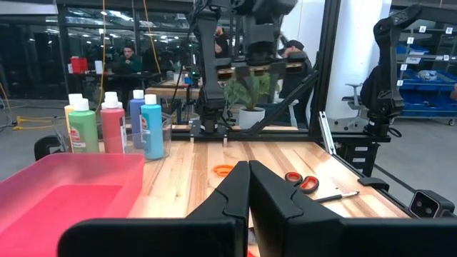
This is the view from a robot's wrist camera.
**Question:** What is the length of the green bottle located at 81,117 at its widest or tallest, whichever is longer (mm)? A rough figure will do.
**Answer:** 115mm

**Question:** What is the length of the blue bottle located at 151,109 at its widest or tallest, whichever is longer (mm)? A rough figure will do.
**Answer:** 167mm

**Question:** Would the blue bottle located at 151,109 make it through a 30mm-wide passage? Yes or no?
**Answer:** no

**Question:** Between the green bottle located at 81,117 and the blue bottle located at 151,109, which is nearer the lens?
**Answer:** the green bottle

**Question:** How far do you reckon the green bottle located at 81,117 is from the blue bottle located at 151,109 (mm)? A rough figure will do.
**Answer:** 154mm

